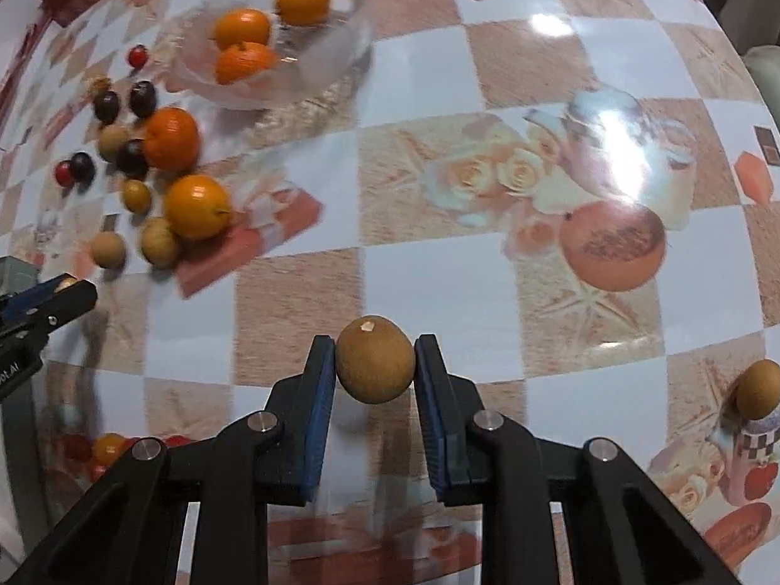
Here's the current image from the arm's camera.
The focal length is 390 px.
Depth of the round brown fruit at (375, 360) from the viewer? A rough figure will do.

Its depth is about 0.10 m.

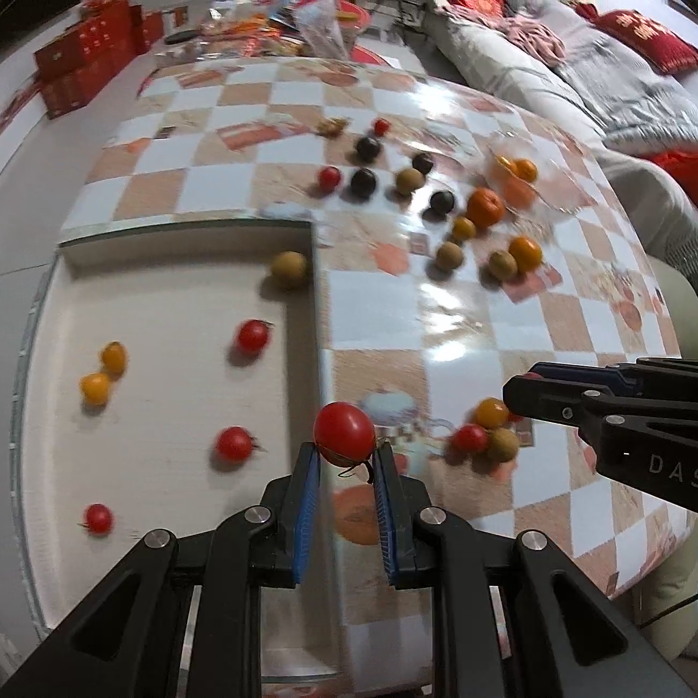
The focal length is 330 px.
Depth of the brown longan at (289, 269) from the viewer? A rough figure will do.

Its depth is about 0.21 m.

